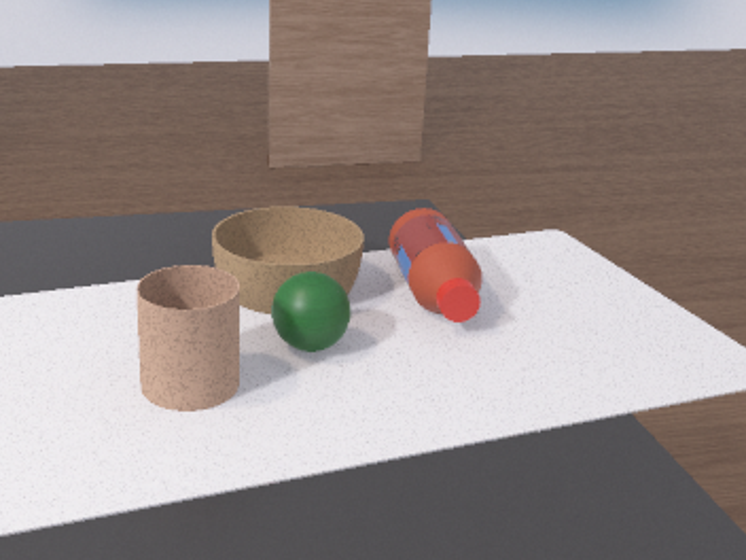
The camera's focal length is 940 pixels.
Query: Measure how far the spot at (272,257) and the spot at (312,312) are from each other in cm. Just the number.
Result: 17.5
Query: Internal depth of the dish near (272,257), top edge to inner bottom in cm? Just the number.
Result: 4.1
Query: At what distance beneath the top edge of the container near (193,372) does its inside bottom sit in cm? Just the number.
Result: 7.0
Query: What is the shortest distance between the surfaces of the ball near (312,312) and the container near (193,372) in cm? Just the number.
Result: 3.6
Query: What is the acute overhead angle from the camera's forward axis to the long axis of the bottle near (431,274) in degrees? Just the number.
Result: 12
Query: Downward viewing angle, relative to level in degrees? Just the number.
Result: 25
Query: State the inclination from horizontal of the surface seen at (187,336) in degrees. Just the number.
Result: 90
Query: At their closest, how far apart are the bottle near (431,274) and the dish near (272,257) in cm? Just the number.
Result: 3.0
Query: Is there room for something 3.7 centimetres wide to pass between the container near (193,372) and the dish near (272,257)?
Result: Yes
